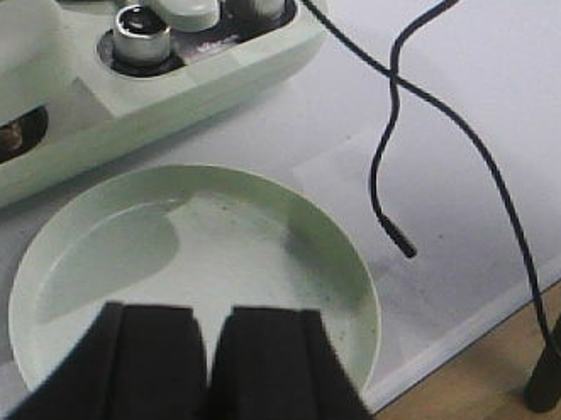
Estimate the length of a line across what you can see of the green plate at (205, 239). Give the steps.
Actual size ≈ 18.4 cm
Opposite edges: (16, 277), (370, 277)
Apparent size = 370 - 16 = 354 px
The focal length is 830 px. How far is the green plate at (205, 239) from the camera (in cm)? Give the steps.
Depth = focal length · actual size / apparent size = 830 · 18.4 / 354 = 43.1 cm
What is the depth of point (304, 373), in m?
0.096
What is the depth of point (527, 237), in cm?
48.8
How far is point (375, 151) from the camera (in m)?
0.528
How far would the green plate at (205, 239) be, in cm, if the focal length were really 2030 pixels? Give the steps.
Depth = focal length · actual size / apparent size = 2030 · 18.4 / 354 = 105.5 cm
